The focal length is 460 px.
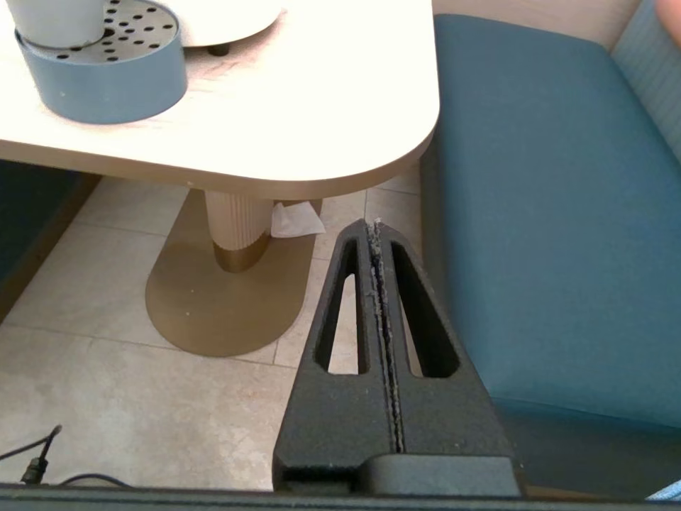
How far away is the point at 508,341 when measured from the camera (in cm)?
61.9

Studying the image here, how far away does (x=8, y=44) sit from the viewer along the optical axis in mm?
395

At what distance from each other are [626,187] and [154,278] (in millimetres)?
1037

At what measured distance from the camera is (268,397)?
95.8 centimetres

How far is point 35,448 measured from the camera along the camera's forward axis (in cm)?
83.7

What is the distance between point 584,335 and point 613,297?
0.307 feet

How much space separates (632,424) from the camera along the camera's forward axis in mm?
611

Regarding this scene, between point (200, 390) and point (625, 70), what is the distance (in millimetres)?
1356

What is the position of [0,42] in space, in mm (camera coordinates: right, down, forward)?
(-301, -188, 396)

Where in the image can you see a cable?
[36,464]

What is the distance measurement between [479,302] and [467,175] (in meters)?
0.28

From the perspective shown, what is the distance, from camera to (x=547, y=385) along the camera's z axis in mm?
593

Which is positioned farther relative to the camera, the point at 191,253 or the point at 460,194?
the point at 191,253

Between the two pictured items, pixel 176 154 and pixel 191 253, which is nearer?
pixel 176 154

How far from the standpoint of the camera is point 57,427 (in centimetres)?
86.6

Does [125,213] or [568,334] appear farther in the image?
[125,213]

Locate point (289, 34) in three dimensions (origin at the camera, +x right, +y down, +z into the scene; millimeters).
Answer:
(-53, -229, 475)

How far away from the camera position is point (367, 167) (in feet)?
1.22
